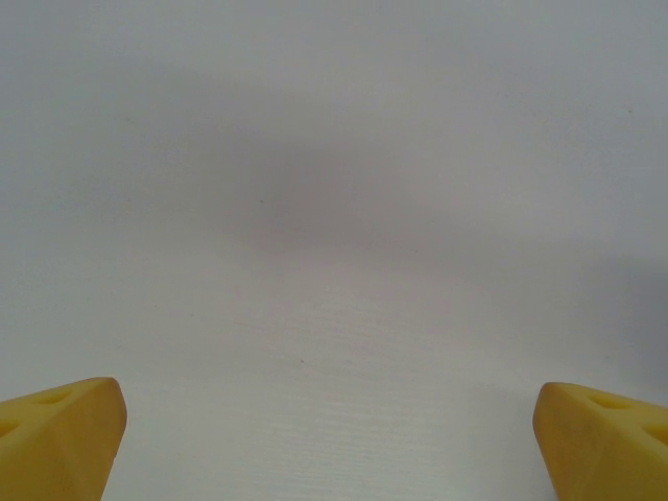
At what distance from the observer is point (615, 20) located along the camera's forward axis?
328 millimetres

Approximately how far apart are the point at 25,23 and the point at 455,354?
0.329 meters

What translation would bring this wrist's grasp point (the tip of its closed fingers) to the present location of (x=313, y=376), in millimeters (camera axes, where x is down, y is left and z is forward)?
(36, 12, 137)

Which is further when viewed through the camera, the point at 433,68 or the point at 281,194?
the point at 433,68

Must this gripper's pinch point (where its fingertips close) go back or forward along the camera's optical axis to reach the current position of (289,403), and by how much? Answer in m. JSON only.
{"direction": "forward", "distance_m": 0.132}

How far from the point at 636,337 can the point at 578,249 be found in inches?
2.67

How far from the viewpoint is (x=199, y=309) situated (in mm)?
228

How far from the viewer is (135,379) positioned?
215 mm

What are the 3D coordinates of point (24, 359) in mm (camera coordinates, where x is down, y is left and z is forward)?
(56, 158, 209)

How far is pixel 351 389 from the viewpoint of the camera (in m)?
0.232

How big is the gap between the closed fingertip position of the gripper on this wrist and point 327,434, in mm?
148

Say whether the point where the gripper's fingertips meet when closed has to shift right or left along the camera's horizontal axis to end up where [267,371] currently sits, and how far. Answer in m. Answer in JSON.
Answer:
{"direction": "left", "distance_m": 0.037}

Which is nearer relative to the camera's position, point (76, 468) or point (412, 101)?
point (76, 468)

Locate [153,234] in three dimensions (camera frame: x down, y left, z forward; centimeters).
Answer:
(-0.9, 10.1, 23.3)

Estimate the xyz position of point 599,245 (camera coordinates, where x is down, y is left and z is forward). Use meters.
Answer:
(-0.003, -0.186, 0.280)

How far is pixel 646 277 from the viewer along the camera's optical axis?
0.281 meters

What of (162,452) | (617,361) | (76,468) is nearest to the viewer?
(76,468)

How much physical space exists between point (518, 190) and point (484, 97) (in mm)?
72

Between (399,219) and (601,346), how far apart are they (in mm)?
156

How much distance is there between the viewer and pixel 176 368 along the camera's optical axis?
0.220 m

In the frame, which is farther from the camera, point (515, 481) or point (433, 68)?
point (433, 68)

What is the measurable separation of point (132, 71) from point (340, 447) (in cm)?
25.6

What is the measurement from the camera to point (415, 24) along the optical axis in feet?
0.967

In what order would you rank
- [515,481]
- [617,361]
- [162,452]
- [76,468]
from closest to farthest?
1. [76,468]
2. [162,452]
3. [515,481]
4. [617,361]

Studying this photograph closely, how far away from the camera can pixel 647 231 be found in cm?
28.9

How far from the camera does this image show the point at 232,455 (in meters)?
0.214

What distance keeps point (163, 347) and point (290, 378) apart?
0.234 ft
